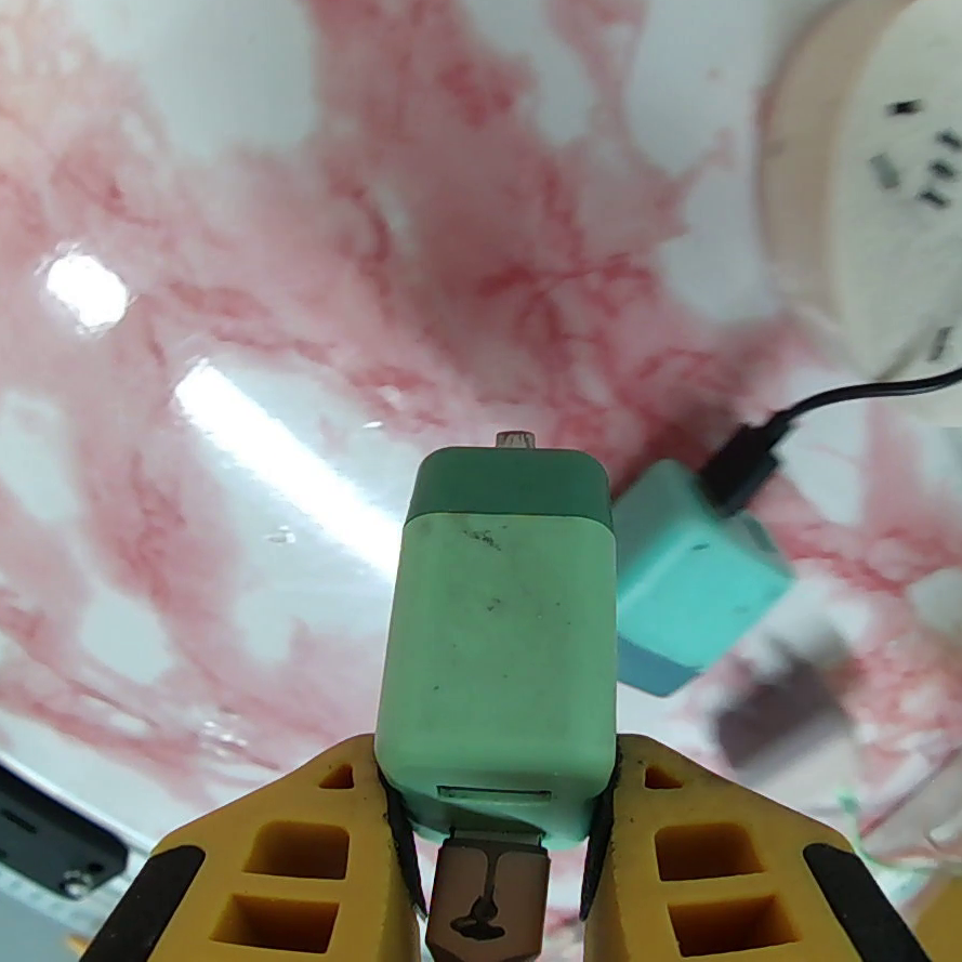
sensor-to-pale green charger @ <497, 702> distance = 7cm
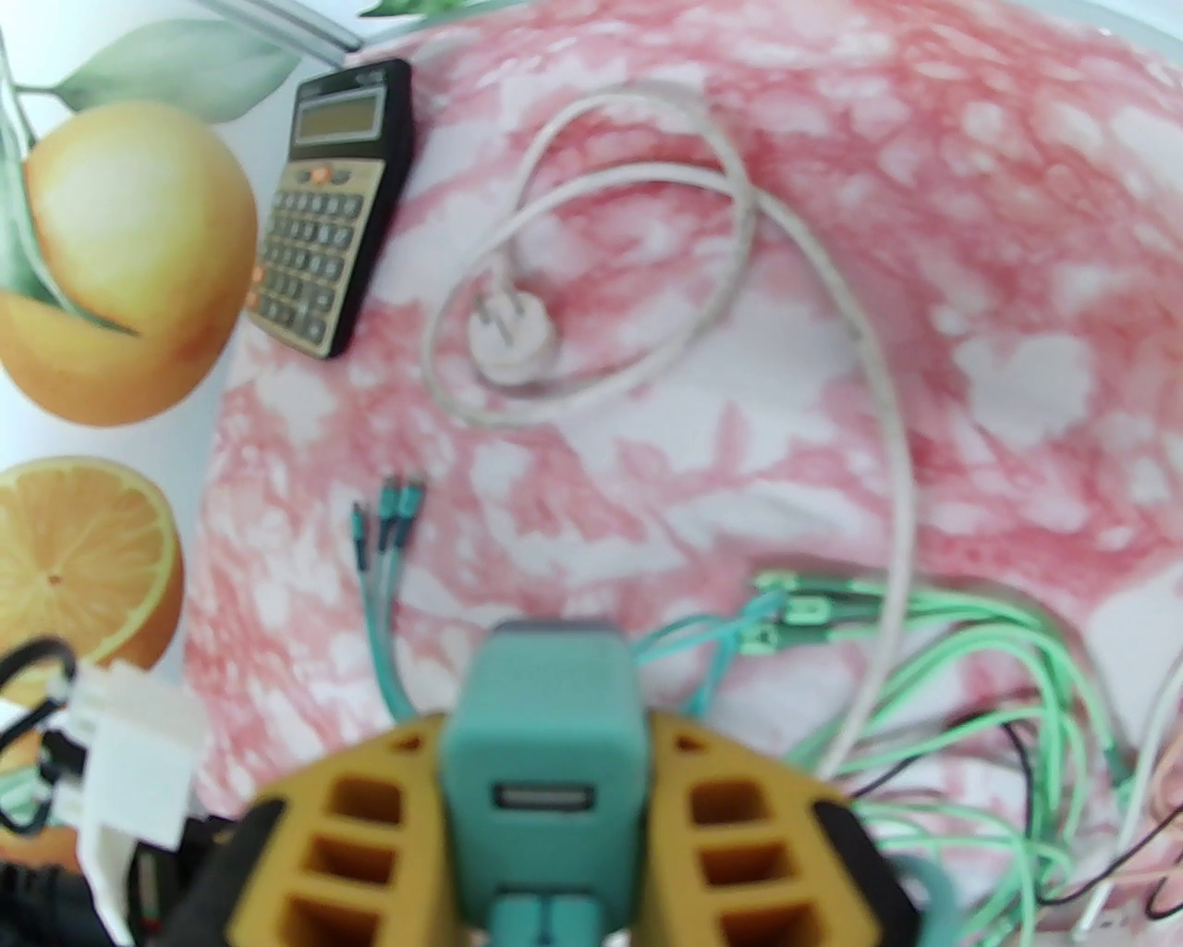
sensor-to-teal charger distance = 6cm
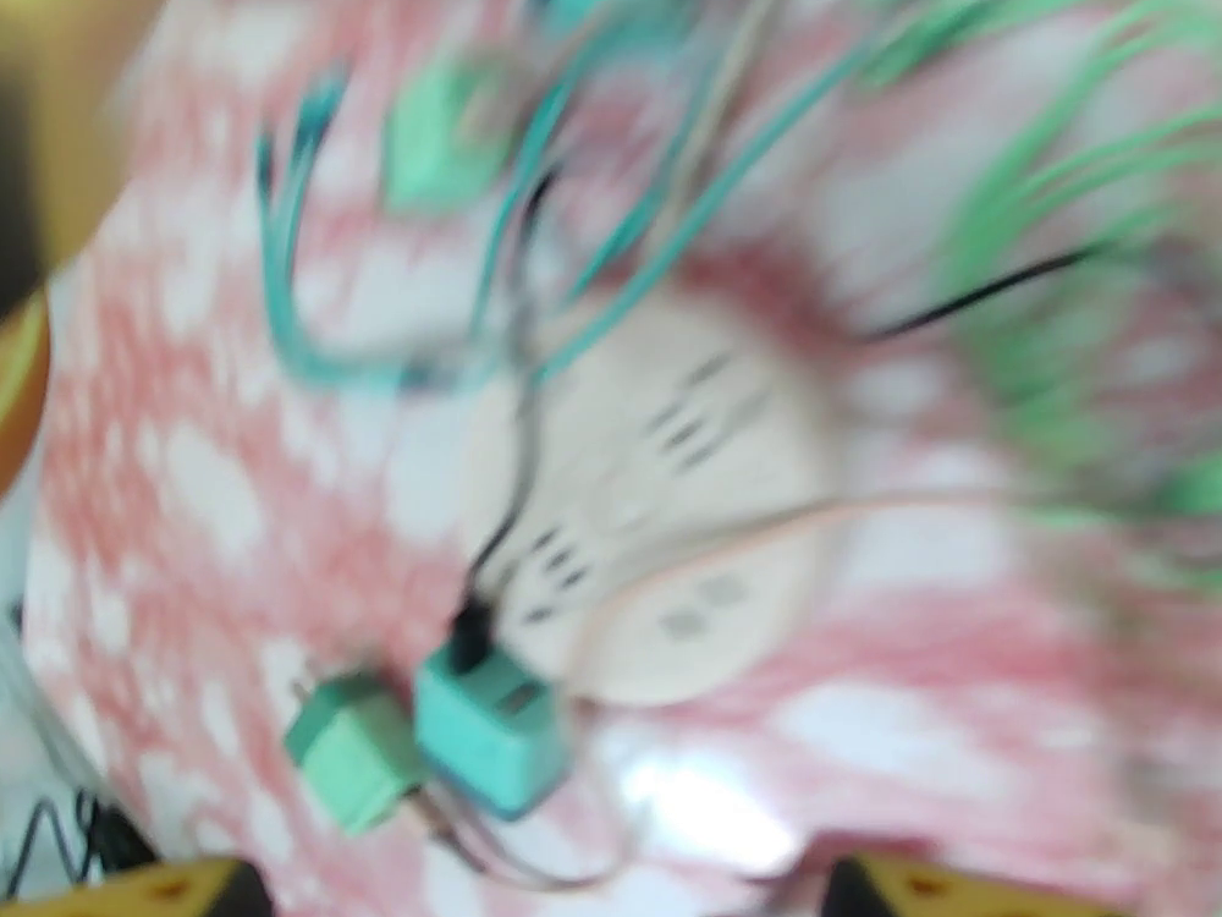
sensor-to-teal plug @ <484, 720> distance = 21cm
